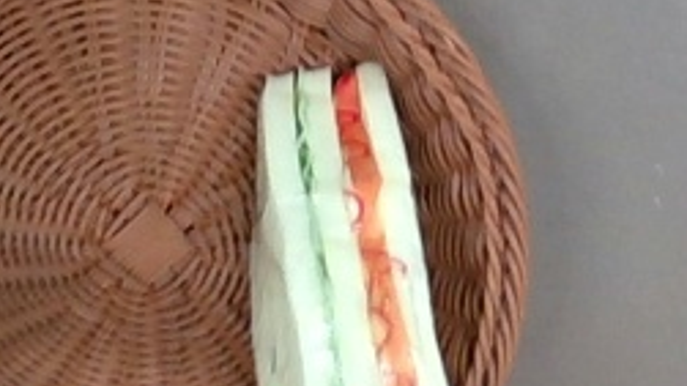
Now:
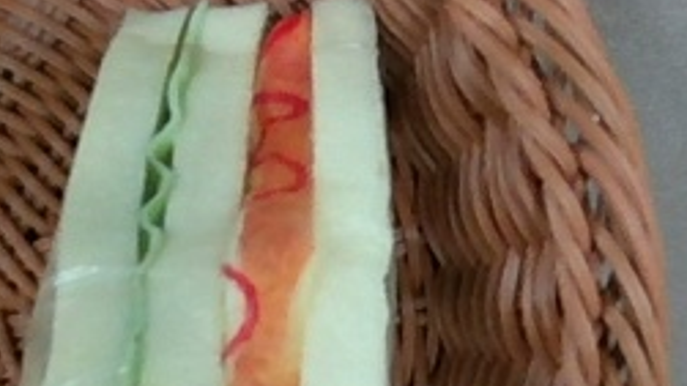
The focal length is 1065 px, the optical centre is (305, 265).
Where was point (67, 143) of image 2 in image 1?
[232, 140]
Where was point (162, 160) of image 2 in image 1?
[305, 147]
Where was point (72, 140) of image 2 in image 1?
[238, 139]
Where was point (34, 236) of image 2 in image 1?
[217, 187]
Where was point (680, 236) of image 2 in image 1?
[523, 157]
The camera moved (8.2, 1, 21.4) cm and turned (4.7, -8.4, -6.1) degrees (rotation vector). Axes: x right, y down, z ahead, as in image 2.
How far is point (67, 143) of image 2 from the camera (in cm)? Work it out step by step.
Same point in image 1: (232, 140)
Lens distortion: small
Corrected for the turn = (232, 140) rotated by (-4.7, 8.4, 6.1) degrees = (397, 229)
Parallax in x = 397 - 67 = 330 px
Pixels from centre = 397 - 305 = 92 px
Depth = (focal length * move right - pixels from centre * move ahead) / parallax = (1065 * 8.2 - 92 * 21.4) / 330 = (8733 - 1968.8) / 330 = 6764.2 / 330 = 20.5 cm
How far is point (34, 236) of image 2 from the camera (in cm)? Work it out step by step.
Same point in image 1: (217, 187)
Lens distortion: small
Corrected for the turn = (217, 187) rotated by (-4.7, 8.4, 6.1) degrees = (377, 274)
Parallax in x = 377 - 34 = 343 px
Pixels from centre = 377 - 305 = 72 px
Depth = (focal length * move right - pixels from centre * move ahead) / parallax = (1065 * 8.2 - 72 * 21.4) / 343 = (8733 - 1540.8) / 343 = 7192.2 / 343 = 21.0 cm
